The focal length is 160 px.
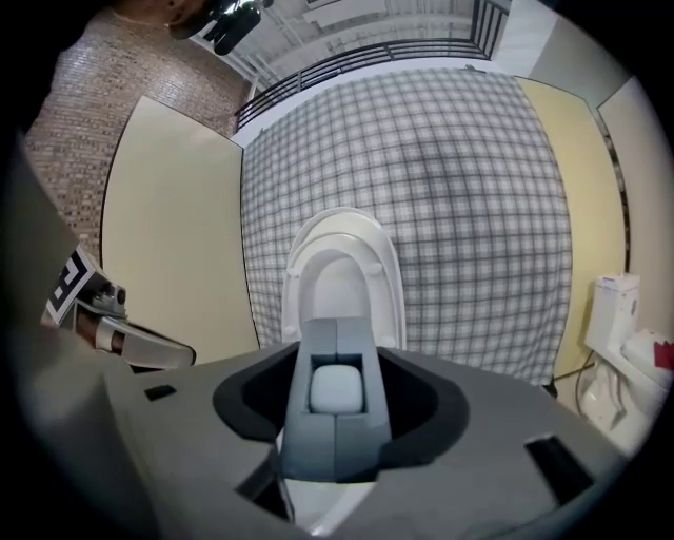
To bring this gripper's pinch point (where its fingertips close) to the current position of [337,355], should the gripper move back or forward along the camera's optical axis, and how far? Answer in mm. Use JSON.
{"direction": "back", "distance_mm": 33}

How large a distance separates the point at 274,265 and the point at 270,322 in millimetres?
417

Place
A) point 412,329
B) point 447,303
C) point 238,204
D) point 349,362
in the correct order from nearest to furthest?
point 349,362, point 447,303, point 412,329, point 238,204

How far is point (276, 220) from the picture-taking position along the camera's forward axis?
872mm

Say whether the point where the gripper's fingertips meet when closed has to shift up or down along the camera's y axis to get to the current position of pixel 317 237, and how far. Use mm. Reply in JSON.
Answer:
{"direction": "up", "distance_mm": 145}

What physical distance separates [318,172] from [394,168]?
0.354m

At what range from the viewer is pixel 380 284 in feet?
1.261

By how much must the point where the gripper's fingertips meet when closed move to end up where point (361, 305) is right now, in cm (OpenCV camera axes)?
(7.8, 5.3, 35.0)

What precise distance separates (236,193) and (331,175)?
2.765ft

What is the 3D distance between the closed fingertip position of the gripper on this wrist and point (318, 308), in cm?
41.5

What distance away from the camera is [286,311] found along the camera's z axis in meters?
0.490

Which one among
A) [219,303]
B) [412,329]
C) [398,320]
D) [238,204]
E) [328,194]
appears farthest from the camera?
[238,204]

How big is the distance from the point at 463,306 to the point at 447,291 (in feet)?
0.322

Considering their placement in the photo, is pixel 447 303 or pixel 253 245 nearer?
pixel 447 303

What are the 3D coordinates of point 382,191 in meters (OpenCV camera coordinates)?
(0.179, -0.309, 0.584)

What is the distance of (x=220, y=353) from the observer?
85.9 centimetres

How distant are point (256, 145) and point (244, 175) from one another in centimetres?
24.9

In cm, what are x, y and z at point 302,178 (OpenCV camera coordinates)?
(-18.0, -46.5, 74.6)

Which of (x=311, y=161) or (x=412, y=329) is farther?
(x=311, y=161)

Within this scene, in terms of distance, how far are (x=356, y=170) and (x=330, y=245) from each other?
1.340 feet

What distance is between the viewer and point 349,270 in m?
0.479

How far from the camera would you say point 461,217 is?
49.1 centimetres

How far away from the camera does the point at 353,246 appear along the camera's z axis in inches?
16.15

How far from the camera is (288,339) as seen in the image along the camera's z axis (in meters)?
0.481

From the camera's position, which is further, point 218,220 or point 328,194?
point 218,220

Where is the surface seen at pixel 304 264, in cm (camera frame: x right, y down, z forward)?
(-9.7, -1.4, 46.4)

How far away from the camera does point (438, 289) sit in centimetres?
55.2
